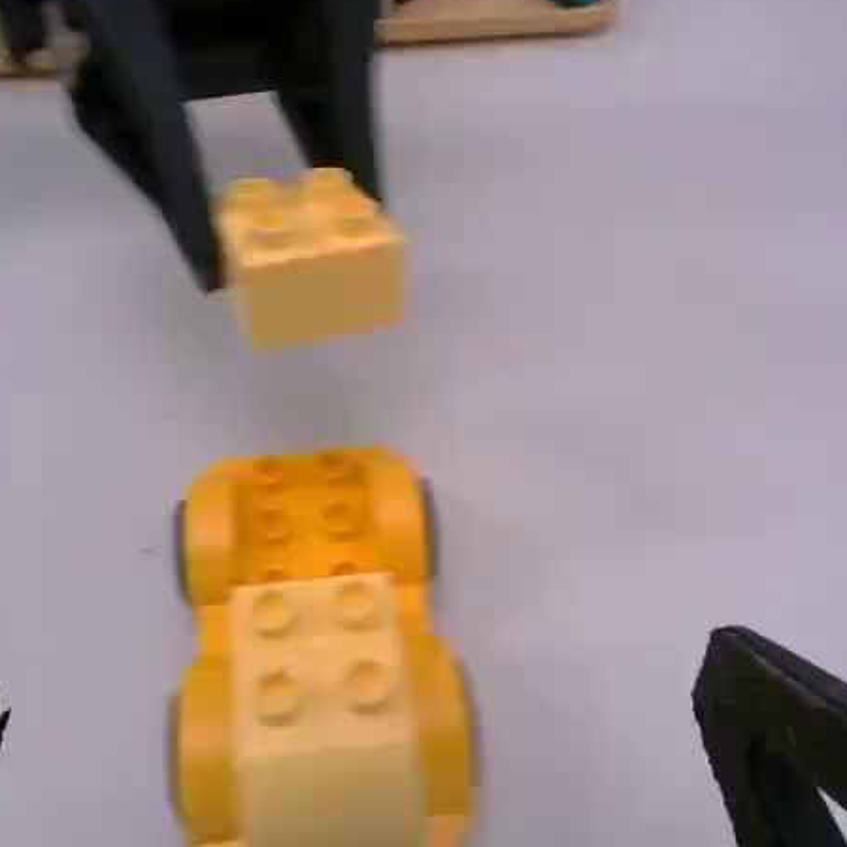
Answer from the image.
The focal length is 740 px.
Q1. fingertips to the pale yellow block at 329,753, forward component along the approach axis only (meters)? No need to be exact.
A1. 0.02

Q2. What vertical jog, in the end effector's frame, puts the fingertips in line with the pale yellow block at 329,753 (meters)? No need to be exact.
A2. 0.04 down

